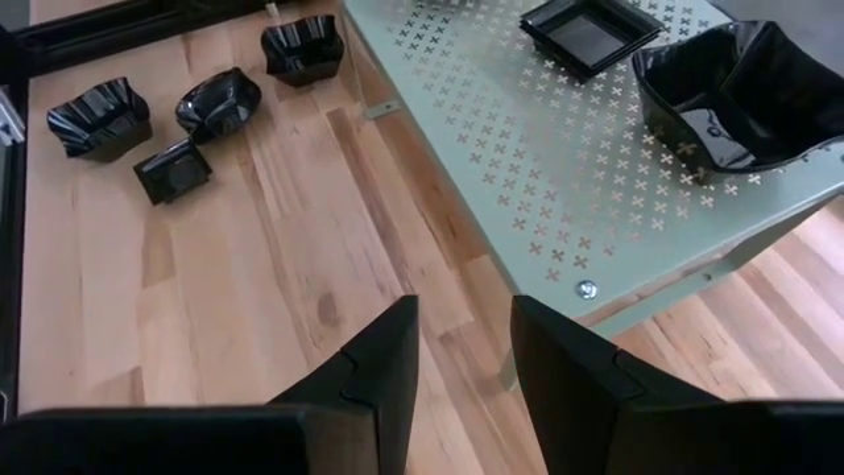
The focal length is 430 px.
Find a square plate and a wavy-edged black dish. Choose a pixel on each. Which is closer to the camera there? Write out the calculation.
Square plate: at (587, 32), depth ≈ 26.4 cm
Wavy-edged black dish: at (100, 126), depth ≈ 44.9 cm
Compare the depths: 26.4 < 44.9
Answer: square plate
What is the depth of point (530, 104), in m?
0.260
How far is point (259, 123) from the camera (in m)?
0.470
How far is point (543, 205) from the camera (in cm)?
22.6
